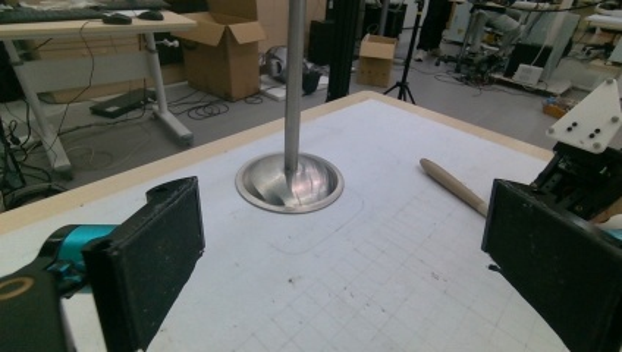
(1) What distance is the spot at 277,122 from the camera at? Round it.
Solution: approximately 0.6m
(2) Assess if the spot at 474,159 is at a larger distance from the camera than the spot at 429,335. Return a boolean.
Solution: true
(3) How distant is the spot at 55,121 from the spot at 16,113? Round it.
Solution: approximately 0.2m
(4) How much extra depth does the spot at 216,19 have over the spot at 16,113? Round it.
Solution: approximately 0.4m
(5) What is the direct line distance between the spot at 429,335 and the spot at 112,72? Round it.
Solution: approximately 1.9m
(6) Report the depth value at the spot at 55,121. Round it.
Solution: approximately 1.9m
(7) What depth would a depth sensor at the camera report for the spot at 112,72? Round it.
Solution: approximately 1.7m
